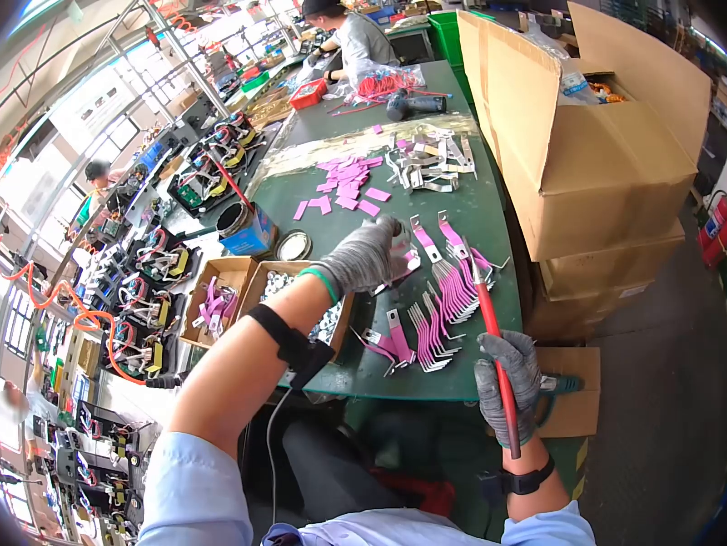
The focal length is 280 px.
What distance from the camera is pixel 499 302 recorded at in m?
0.394

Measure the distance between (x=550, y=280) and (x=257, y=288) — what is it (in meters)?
0.592

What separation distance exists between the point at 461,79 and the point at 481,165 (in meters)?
0.556

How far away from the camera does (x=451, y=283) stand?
0.426 meters

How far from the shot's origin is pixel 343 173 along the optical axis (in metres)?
0.670

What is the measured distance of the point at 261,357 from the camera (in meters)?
0.255

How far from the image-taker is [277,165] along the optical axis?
0.829 metres

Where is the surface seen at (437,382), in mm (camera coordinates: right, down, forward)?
(108, 159, 374)

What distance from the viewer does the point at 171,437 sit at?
0.568ft

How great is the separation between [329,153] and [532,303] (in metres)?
0.684

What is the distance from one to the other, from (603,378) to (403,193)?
1.224 meters

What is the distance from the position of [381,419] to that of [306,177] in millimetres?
945

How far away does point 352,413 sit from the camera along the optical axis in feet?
3.476

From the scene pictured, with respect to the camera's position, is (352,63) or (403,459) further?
(352,63)

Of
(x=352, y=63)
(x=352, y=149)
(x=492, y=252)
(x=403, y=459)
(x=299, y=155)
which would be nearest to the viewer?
(x=492, y=252)

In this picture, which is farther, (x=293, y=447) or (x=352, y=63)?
(x=352, y=63)

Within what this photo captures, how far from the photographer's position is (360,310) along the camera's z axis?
1.550 feet

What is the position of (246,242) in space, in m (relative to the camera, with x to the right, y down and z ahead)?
(-0.261, -0.068, 0.583)

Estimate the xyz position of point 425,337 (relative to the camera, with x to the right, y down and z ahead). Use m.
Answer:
(0.091, 0.095, 0.399)

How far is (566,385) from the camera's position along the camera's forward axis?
2.200 ft

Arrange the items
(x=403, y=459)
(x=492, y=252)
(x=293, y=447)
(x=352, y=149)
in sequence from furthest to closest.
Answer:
(x=403, y=459)
(x=352, y=149)
(x=293, y=447)
(x=492, y=252)

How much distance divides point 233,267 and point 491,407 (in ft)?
2.035
